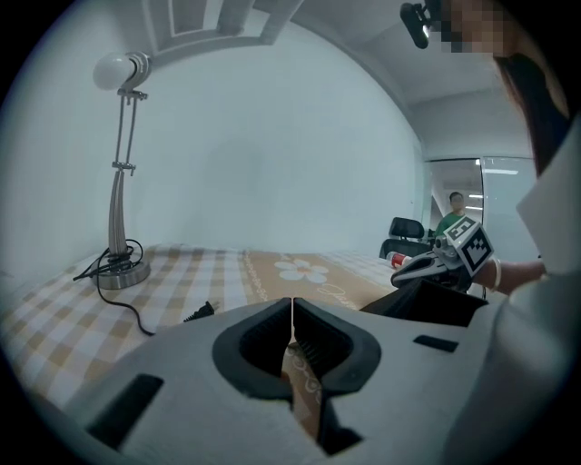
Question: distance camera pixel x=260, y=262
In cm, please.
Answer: approximately 44.9 centimeters

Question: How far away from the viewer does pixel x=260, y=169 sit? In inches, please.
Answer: approximately 19.6 inches

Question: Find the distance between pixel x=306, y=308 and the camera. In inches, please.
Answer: approximately 3.5 inches

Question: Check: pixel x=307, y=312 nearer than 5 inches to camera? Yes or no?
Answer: yes

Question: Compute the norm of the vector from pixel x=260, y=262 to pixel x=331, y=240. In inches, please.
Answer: approximately 17.0 inches

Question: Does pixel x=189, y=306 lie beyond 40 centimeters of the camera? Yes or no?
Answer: no

